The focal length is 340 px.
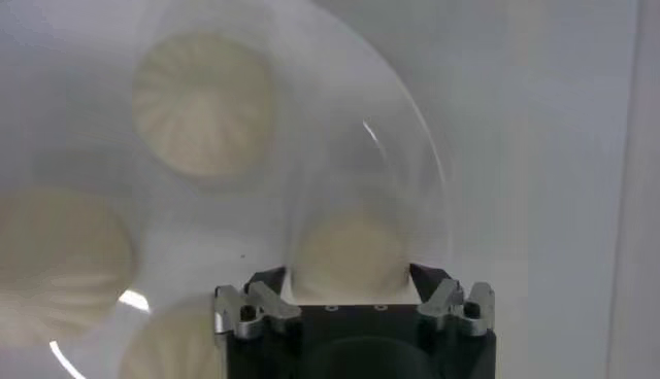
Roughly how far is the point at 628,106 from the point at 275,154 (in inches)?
12.83

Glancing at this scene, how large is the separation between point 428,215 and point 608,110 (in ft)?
0.678

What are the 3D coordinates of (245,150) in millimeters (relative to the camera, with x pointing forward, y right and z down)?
(210, -54, -28)

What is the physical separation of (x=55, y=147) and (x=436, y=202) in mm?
242

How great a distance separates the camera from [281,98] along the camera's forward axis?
0.217 metres

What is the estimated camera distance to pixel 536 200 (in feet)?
0.928

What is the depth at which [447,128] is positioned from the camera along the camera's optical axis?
10.09 inches

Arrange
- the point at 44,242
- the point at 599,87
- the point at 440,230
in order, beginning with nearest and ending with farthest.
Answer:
the point at 44,242 → the point at 440,230 → the point at 599,87

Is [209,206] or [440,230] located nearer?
[209,206]

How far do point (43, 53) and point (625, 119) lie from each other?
0.441 meters

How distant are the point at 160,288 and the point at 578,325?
344 mm

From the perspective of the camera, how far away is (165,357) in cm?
20.1

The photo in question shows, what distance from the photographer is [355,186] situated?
23.4 centimetres

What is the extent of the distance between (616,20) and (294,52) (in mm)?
298

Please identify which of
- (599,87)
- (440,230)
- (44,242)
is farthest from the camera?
(599,87)

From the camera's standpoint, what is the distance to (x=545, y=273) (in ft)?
0.947

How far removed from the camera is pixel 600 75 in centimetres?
29.8

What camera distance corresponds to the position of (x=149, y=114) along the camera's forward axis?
0.637ft

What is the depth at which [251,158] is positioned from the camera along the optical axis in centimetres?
21.2

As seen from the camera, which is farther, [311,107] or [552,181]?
[552,181]

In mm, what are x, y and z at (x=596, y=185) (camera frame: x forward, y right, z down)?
(302, 237, -9)

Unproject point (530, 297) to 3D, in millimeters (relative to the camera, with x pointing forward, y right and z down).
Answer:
(285, 167, 86)

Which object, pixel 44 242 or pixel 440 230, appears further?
pixel 440 230
